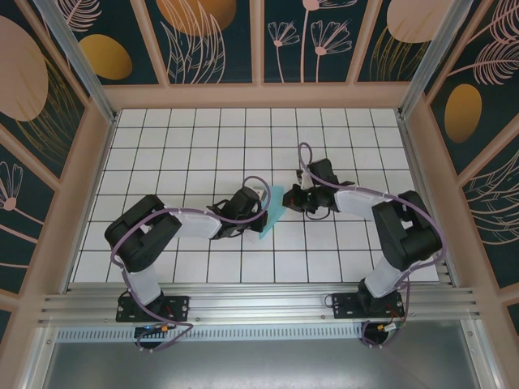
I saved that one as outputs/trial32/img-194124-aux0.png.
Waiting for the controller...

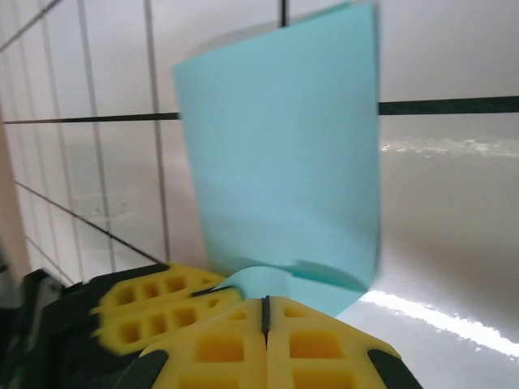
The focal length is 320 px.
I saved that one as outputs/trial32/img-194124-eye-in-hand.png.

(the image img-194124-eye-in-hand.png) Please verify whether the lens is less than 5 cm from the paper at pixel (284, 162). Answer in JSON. {"estimate": false}
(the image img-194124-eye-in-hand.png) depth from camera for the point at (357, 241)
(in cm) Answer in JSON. {"estimate_cm": 11.6}
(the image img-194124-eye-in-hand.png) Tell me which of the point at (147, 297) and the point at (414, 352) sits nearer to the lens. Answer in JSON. {"estimate": "point at (414, 352)"}
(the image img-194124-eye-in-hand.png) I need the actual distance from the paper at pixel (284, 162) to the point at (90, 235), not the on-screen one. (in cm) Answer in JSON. {"estimate_cm": 26.8}
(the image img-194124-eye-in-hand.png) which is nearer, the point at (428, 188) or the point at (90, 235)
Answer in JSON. {"estimate": "point at (428, 188)"}
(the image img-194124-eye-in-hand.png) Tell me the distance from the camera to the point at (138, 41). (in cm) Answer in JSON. {"estimate_cm": 19.4}
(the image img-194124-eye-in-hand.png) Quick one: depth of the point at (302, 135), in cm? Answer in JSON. {"estimate_cm": 12.4}
